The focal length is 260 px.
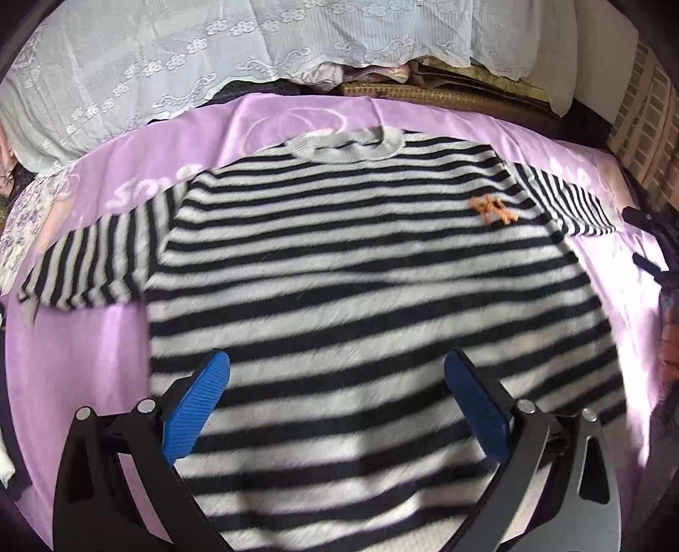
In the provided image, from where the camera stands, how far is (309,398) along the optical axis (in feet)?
0.481

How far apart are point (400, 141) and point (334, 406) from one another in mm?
328

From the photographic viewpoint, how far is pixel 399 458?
118 mm

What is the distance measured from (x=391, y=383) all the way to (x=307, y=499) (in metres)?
0.086

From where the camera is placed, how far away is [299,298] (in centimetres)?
17.9

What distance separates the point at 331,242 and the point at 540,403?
21.4 cm

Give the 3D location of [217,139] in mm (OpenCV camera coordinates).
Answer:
(-185, -220, 336)

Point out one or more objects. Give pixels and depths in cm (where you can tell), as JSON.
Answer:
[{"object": "purple bedspread", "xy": [85, 361]}, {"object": "whole striped sweater", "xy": [365, 297], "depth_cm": 17.5}]

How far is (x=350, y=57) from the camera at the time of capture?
1.351 feet

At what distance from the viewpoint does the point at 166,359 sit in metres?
0.152

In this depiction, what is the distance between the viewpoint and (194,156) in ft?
1.030

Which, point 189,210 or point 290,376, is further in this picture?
point 189,210

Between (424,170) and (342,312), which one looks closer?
(342,312)

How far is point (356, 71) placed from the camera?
0.457m

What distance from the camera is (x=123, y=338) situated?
165 mm

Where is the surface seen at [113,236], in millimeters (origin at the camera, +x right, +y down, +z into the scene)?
(-249, -49, 210)

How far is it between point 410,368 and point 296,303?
0.086 metres

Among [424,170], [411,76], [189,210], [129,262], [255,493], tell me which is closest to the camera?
[255,493]
